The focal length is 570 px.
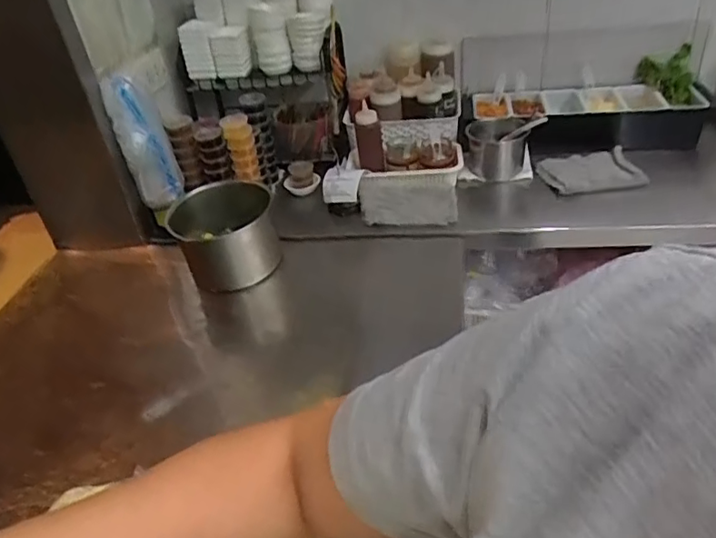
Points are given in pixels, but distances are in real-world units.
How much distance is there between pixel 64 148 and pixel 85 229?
16.3 centimetres

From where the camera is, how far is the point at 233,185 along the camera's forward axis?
946 mm

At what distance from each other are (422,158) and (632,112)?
45.5cm

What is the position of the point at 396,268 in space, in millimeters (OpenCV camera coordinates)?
(71, -1, 1052)

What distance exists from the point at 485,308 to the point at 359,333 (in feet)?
0.863

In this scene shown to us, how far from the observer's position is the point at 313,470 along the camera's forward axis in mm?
360

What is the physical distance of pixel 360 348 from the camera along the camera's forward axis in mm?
1191

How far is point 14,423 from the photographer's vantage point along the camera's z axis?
2.536ft

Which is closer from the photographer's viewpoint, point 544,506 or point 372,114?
point 544,506

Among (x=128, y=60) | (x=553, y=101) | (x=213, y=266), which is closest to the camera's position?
(x=213, y=266)

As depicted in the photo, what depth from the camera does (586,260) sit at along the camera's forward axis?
103.0 centimetres

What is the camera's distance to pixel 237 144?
3.550 feet

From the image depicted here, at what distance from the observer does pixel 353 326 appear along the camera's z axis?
3.813 feet

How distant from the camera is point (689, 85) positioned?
1197 millimetres

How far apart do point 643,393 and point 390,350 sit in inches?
39.25

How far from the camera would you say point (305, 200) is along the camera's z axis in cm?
118.2

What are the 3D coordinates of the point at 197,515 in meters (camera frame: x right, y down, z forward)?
(-0.098, 0.151, 0.349)

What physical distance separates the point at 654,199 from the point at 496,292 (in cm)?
34.2

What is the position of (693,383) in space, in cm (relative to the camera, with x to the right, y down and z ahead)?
(11.1, 3.8, 18.8)

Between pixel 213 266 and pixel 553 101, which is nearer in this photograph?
pixel 213 266

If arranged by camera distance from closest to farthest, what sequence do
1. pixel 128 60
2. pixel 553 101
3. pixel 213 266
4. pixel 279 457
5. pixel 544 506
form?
pixel 544 506 < pixel 279 457 < pixel 213 266 < pixel 128 60 < pixel 553 101

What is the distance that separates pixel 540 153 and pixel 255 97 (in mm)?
599

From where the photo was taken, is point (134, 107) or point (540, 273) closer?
point (134, 107)
